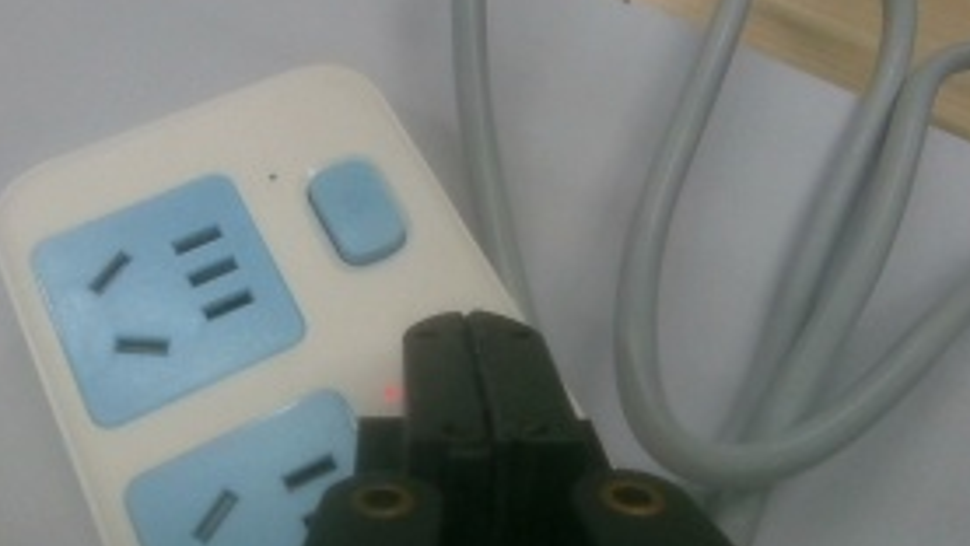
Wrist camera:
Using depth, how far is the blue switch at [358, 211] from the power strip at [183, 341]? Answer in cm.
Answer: 3 centimetres
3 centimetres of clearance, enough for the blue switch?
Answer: Yep
